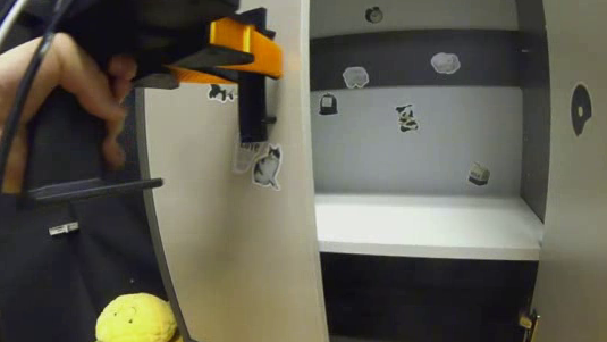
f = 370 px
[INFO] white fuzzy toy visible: no
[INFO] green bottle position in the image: green bottle not found
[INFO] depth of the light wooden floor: not found
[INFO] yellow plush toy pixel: <135, 330>
